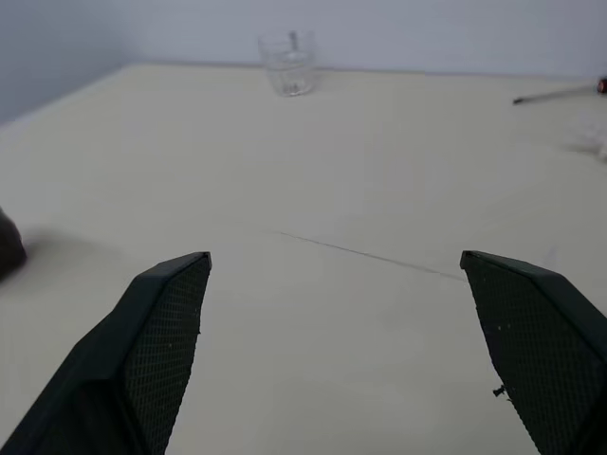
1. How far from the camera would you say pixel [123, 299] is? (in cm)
7
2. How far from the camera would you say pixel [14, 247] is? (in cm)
36
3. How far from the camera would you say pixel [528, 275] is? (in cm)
8
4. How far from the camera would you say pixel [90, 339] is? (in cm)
6
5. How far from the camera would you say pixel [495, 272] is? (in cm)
9
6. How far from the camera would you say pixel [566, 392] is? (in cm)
6
